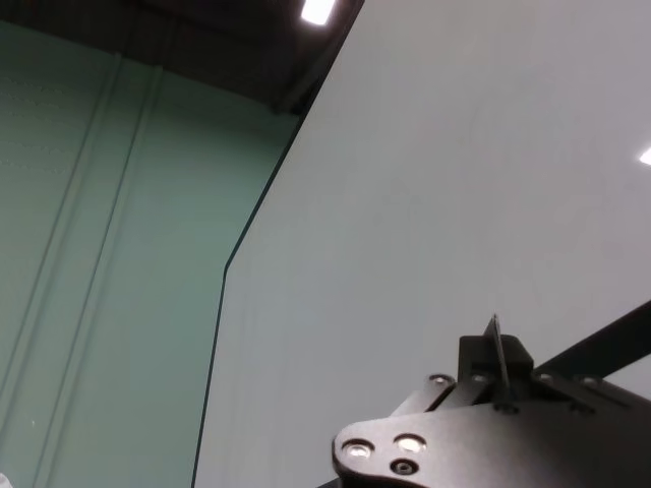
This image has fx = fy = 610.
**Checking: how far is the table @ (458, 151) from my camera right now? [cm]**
About 34.2 centimeters

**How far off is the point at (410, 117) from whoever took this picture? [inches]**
About 16.5 inches

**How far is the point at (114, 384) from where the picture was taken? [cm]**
About 139.6 centimeters

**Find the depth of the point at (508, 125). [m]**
About 0.301 meters

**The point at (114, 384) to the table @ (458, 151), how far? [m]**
About 1.247 meters

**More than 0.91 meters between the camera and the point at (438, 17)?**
No

